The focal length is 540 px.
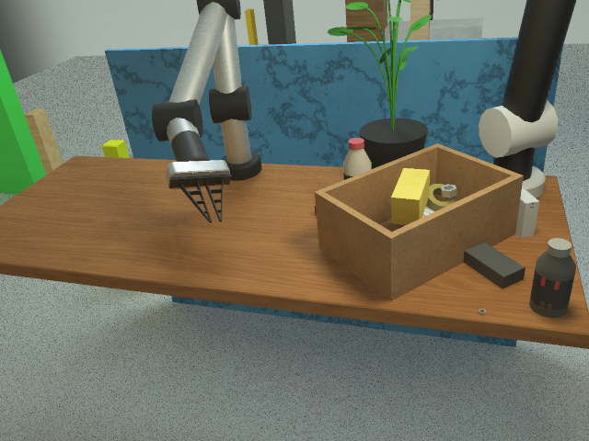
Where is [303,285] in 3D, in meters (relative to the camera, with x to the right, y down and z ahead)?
(0.015, 0.111, 0.912)

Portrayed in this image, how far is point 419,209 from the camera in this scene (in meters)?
0.877

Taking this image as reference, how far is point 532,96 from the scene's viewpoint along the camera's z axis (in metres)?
0.974

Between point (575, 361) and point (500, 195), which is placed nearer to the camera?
point (500, 195)

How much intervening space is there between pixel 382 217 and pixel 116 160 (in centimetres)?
80.1

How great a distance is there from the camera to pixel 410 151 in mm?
1090

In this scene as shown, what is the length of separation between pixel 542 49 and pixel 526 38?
0.107 feet

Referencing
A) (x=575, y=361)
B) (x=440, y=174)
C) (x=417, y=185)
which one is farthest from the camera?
(x=575, y=361)

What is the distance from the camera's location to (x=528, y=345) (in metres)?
1.762

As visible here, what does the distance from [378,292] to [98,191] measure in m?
0.777

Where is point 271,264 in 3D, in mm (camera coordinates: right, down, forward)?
(-43, 80, 975)

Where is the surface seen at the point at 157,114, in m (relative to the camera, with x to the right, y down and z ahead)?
(-0.274, -0.213, 1.073)

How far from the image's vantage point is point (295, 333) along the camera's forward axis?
1917 millimetres

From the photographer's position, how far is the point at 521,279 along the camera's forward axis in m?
0.865

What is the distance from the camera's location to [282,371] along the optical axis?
5.803ft

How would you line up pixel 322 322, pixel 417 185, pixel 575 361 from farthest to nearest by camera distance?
pixel 322 322 > pixel 575 361 > pixel 417 185

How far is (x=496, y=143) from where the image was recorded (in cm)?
104.8

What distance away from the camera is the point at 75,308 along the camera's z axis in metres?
2.169

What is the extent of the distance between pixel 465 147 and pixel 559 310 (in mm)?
763

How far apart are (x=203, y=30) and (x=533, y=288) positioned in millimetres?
820

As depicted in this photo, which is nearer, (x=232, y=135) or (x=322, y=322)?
(x=232, y=135)

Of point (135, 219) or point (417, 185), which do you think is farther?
point (135, 219)

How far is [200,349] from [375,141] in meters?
1.132
